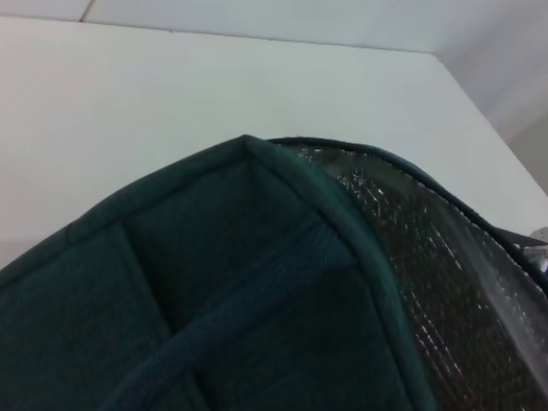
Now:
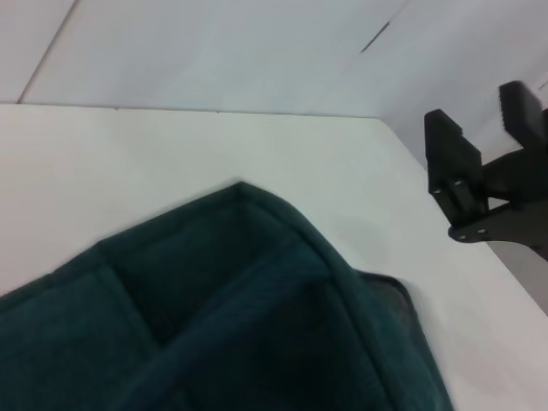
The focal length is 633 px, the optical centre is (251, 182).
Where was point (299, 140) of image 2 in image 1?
[348, 71]
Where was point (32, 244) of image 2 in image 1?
[95, 149]
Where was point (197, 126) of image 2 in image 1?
[248, 53]
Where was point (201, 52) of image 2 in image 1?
out of view
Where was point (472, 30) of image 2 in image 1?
out of view
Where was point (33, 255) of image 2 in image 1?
[96, 158]
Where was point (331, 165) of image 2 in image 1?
[380, 97]
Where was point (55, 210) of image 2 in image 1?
[115, 120]
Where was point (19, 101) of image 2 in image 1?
[81, 19]
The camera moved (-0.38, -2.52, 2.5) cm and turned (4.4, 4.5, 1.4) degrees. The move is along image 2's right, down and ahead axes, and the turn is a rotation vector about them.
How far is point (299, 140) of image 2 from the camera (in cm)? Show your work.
In image 1: (348, 71)
Lens distortion: small
Corrected for the turn = (348, 71) rotated by (-4.4, -4.5, -1.4) degrees = (295, 120)
Disparity in y = 120 - 140 = -20 px
Pixels from centre = 120 - 182 = -62 px
Depth = (focal length · move down - pixels from centre · move ahead) / disparity = (633 · (-2.52) - (-62) · 2.5) / (-20) = (-1595.16 - (-155)) / (-20) = -1440.16 / (-20) = 72.0 cm
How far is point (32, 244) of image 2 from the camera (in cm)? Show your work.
In image 1: (95, 149)
Lens distortion: small
Corrected for the turn = (95, 149) rotated by (-4.4, -4.5, -1.4) degrees = (41, 202)
Disparity in y = 202 - 244 = -42 px
Pixels from centre = 202 - 182 = 20 px
Depth = (focal length · move down - pixels from centre · move ahead) / disparity = (633 · (-2.52) - 20 · 2.5) / (-42) = (-1595.16 - 50) / (-42) = -1645.16 / (-42) = 39.2 cm
